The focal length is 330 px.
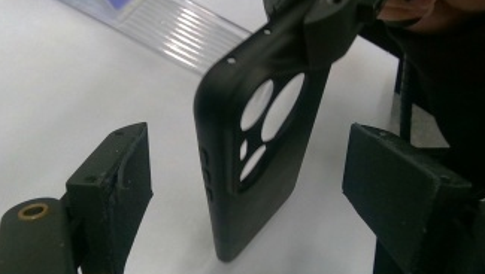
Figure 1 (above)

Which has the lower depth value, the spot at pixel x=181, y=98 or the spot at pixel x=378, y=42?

The spot at pixel x=181, y=98.

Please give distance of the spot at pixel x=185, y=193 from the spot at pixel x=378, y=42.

approx 401 mm

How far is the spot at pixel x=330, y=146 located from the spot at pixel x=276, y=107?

Best guess: 69 mm.

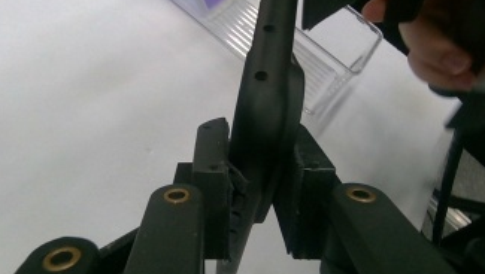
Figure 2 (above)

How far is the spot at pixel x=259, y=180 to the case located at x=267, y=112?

It's about 20 mm.

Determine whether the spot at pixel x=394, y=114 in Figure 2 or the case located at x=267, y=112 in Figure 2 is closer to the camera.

Going with the case located at x=267, y=112 in Figure 2.

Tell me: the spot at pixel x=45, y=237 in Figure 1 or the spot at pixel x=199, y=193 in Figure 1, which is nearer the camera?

the spot at pixel x=45, y=237 in Figure 1

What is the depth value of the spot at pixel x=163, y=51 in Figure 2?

That's 328 mm.

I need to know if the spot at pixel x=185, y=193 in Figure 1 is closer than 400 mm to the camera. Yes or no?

Yes.

